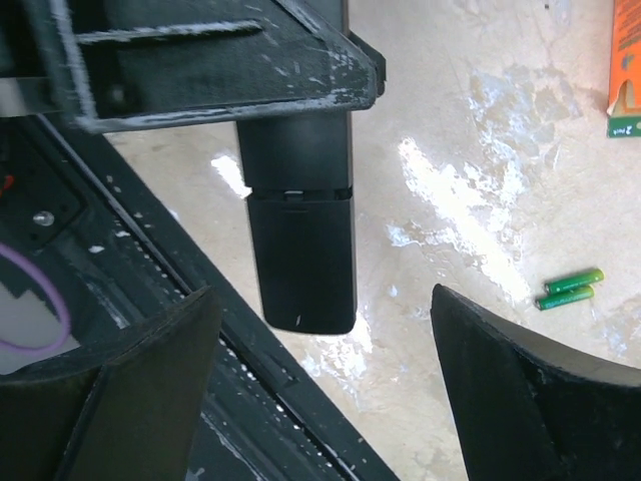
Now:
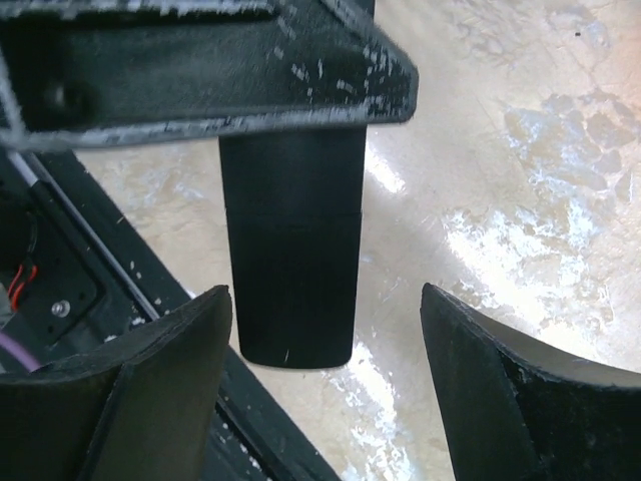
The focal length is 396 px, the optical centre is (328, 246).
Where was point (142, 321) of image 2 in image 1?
[127, 234]
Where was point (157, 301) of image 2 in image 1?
[137, 214]
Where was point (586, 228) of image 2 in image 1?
[516, 188]
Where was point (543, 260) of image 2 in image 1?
[478, 209]
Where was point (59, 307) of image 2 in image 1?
[41, 217]
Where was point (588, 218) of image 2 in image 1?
[519, 179]
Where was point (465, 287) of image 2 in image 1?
[414, 226]
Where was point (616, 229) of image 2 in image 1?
[537, 191]
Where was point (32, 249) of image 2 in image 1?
[2, 156]
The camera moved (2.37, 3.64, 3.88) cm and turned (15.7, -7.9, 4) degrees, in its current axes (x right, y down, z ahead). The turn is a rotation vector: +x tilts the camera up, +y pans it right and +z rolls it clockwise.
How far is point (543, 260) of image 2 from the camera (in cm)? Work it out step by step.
Match in image 1: (478, 209)
Lens distortion: small
Without the rotation = (478, 209) rotated by (-15.7, 7.9, -4) degrees = (547, 306)
Parallax in y = 306 - 260 = 46 px
Pixels from centre = 306 - 246 = 60 px
Depth = (focal length × move down - pixels from centre × move ahead) / parallax = (396 × 3.64 - 60 × 3.88) / 46 = (1441.44 - 232.8) / 46 = 1208.64 / 46 = 26.3 cm
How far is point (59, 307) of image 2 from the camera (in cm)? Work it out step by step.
Match in image 1: (41, 217)
Lens distortion: small
Without the rotation = (41, 217) rotated by (-15.7, 7.9, -4) degrees = (114, 342)
Parallax in x = 114 - 59 = 55 px
Pixels from centre = 114 - 328 = -214 px
Depth = (focal length × move right - pixels from centre × move ahead) / parallax = (396 × 2.37 - (-214) × 3.88) / 55 = (938.52 - (-830.32)) / 55 = 1768.84 / 55 = 32.2 cm
